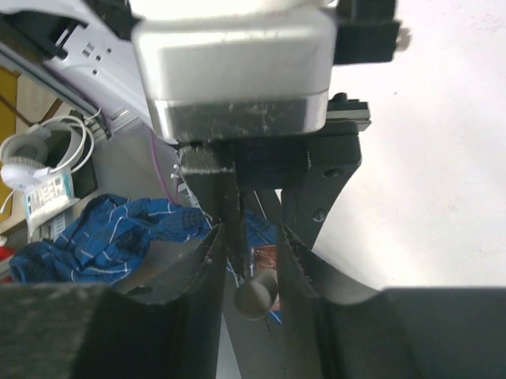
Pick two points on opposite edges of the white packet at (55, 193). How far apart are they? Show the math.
Physical size ≈ 13.5 cm
Edges: (26, 216), (72, 181)
Apparent size = √((72 − 26)² + (216 − 181)²) = 58 px
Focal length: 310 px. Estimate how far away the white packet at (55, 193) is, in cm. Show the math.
Depth = focal length × physical size / apparent size = 310 × 13.5 / 58 = 72.2 cm
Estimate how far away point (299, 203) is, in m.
0.143
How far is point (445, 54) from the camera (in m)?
0.540
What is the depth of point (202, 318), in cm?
7.6
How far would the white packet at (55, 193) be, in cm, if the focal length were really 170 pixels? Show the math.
Depth = focal length × physical size / apparent size = 170 × 13.5 / 58 = 39.6 cm
